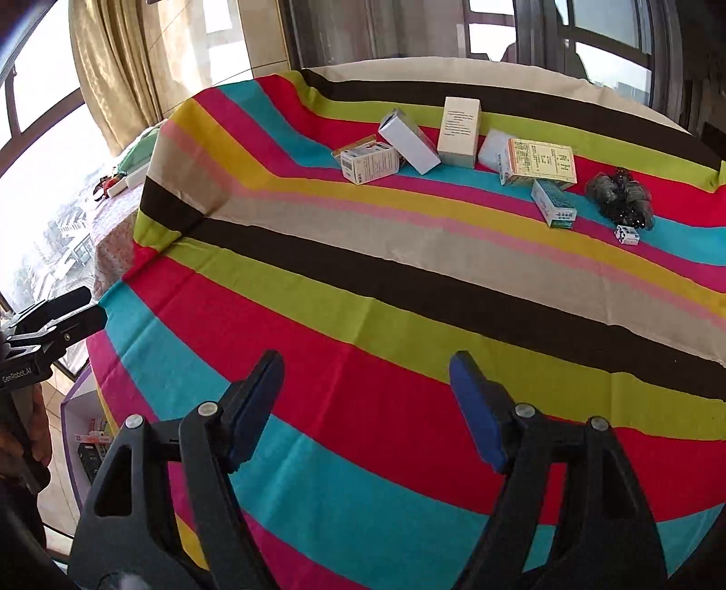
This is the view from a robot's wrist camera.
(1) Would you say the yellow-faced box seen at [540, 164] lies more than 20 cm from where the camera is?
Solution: yep
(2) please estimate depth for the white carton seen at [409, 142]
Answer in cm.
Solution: 31.4 cm
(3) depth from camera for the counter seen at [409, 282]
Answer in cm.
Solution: 21.4 cm
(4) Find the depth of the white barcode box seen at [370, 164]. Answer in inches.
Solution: 13.0 in
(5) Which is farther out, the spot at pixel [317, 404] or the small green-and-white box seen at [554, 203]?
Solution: the small green-and-white box seen at [554, 203]
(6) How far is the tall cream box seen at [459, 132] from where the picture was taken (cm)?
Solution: 31.3 cm
